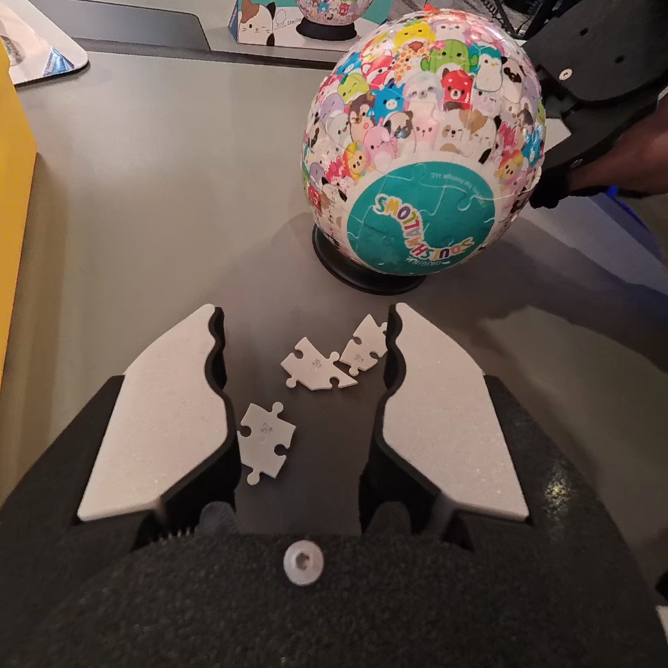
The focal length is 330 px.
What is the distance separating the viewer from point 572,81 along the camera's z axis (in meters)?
0.19

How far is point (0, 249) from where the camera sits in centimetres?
15.1

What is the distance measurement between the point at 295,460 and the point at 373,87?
6.71 inches

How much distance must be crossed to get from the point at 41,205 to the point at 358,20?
1.407 ft

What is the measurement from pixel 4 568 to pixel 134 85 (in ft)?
1.24

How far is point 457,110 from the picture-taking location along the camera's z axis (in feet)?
0.45

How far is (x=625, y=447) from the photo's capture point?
0.22 metres

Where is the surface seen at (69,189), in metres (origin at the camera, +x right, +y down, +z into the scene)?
(-0.179, -0.097, 0.210)

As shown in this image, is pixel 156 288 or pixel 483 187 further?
pixel 156 288

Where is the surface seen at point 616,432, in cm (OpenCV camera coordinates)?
(17.5, 6.2, 22.4)

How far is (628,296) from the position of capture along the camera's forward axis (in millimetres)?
302

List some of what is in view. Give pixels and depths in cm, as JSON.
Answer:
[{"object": "white tray", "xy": [36, 44], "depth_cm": 26.6}, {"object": "colourful puzzle ball", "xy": [424, 139], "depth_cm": 13.9}]

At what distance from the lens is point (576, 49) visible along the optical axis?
0.640ft

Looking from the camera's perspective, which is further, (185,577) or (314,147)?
(314,147)

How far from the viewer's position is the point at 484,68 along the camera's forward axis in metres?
0.14

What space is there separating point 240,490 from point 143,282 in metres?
0.13

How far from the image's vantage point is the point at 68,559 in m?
0.05

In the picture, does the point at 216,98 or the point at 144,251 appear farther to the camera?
the point at 216,98
